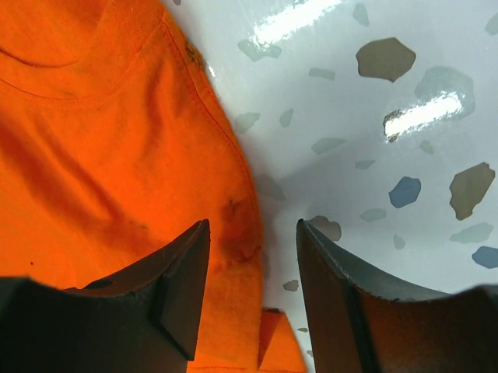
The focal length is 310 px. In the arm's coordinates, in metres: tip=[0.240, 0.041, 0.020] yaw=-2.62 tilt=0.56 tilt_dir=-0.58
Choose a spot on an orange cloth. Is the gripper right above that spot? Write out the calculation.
Orange cloth: pixel (120, 149)
Where the gripper would land: (257, 219)
Offset right in the image ≈ -0.073 m
Offset up in the image ≈ 0.033 m
Image right, in the arm's axes = (cos(yaw), sin(yaw)) = (cos(-2.62), sin(-2.62)) = (-0.867, -0.498)
Image up, in the arm's axes = (-sin(yaw), cos(yaw)) = (0.498, -0.867)
Move = offset right * image right + offset up * image up = -0.073 * (-0.867, -0.498) + 0.033 * (0.498, -0.867) = (0.080, 0.008) m
Goal = tip + move = (0.240, 0.041) + (0.080, 0.008) = (0.320, 0.049) m
Length of the move = sqrt(0.080^2 + 0.008^2) = 0.080 m
Lined up (within 0.02 m)? 0.080 >= 0.02, so no
